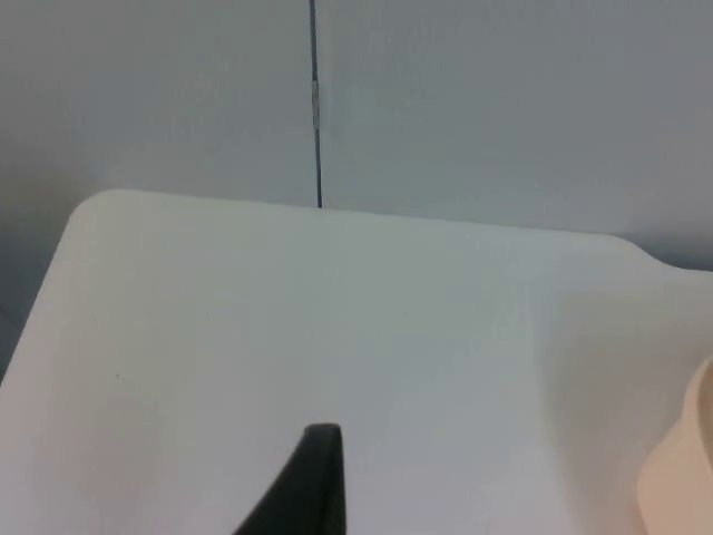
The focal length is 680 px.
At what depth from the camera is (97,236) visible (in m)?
0.592

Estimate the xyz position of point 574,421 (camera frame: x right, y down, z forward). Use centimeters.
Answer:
(15.9, 10.6, 51.2)

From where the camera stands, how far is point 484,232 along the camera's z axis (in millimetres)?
611

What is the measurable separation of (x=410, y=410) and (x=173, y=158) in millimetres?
287

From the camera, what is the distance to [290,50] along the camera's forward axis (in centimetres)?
47.0

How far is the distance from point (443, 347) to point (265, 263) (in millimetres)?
167

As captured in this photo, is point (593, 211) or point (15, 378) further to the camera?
point (593, 211)

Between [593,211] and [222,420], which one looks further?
[593,211]

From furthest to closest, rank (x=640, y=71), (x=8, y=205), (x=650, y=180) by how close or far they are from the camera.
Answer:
(x=8, y=205) > (x=650, y=180) > (x=640, y=71)

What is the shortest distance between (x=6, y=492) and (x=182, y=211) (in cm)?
26.4

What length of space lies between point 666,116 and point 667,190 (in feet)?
0.281

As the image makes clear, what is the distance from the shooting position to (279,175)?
1.918ft

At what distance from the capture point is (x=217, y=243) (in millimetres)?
593

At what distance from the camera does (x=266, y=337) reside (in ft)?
1.777

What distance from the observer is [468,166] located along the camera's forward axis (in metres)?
0.554

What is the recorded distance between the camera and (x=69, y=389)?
511mm

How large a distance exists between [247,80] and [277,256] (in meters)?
0.154

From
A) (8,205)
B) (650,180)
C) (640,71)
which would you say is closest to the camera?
(640,71)

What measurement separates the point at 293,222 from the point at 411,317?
140 millimetres

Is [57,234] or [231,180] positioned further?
[57,234]

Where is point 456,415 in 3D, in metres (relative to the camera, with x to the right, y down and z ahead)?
(0.071, 0.101, 0.510)

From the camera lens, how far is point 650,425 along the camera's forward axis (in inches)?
20.18

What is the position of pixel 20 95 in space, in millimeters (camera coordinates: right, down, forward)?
(-261, -142, 530)
